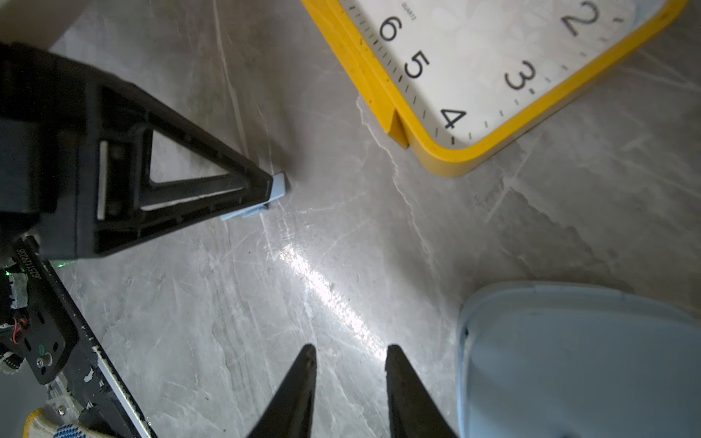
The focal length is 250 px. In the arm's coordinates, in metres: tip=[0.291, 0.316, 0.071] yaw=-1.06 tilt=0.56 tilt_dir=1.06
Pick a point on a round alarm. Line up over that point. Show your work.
Round alarm: pixel (475, 66)
Spot straight below the gripper: (381, 306)
Gap right in the picture ~ 0.047 m
Gap up in the picture ~ 0.114 m
Picture right, in the arm's axes = (cos(yaw), sin(yaw)) = (cos(-1.06), sin(-1.06)) = (0.489, -0.872)
Picture up, in the arm's axes = (-sin(yaw), cos(yaw)) = (0.872, 0.489)
Move = gap right * picture right + gap up * picture up = 0.047 * (0.489, -0.872) + 0.114 * (0.872, 0.489) = (0.122, 0.015) m
New position = tip + move = (0.291, 0.316) + (0.122, 0.015) = (0.413, 0.331) m
Length of the move = sqrt(0.122**2 + 0.015**2) = 0.123 m
Lined up before the move (within 0.02 m)? 0.123 >= 0.02, so no
